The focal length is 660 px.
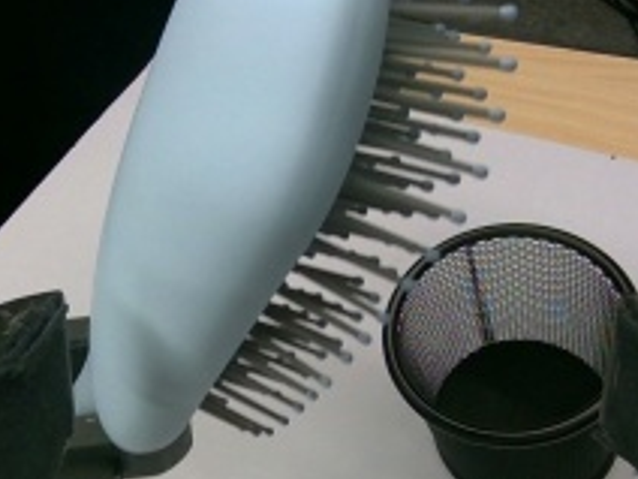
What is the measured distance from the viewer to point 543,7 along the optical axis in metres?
1.451

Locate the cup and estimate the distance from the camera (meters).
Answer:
(516,375), 0.320 meters

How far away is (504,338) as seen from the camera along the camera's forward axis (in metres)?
0.327

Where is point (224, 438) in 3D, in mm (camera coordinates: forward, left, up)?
(353, 53, -110)

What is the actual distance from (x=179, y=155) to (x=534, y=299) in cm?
22.7

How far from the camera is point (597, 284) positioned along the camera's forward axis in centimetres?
25.2

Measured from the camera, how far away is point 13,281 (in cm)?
48.0

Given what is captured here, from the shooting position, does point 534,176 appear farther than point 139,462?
Yes

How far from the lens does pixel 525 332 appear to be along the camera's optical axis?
32.2 cm

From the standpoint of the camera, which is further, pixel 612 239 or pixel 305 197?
pixel 612 239

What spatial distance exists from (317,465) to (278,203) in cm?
26.3

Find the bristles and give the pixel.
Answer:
[395,179]

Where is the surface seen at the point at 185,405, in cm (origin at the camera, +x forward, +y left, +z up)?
(11.5, 2.4, -3.0)

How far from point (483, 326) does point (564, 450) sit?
86 mm

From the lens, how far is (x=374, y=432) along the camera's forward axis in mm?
330

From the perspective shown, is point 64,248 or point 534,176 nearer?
point 534,176

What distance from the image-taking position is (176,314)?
0.346 ft

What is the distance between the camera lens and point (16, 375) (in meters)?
0.071

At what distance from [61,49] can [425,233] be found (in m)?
1.057
